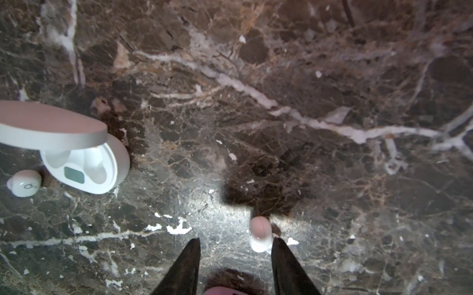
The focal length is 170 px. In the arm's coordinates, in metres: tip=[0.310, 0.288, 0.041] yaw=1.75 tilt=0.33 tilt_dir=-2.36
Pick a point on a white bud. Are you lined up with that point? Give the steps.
White bud: at (260, 234)
Spot straight below the gripper: (240, 220)
Offset right in the picture ≈ 0.015 m
Offset up in the picture ≈ 0.000 m
Picture right, in the arm's axes = (cos(yaw), sin(yaw)) = (cos(1.75), sin(1.75)) = (-0.178, 0.984)
Picture up, in the arm's axes = (-sin(yaw), cos(yaw)) = (-0.984, -0.178)
Move = offset right × picture right + offset up × picture up = 0.015 × (-0.178, 0.984) + 0.000 × (-0.984, -0.178) = (-0.003, 0.015) m
Goal = tip + move = (0.310, 0.288) + (-0.003, 0.015) = (0.307, 0.303) m
Length of the move = √((-0.003)² + 0.015²) = 0.015 m
Lined up (within 0.02 m)? 0.015 < 0.02, so yes
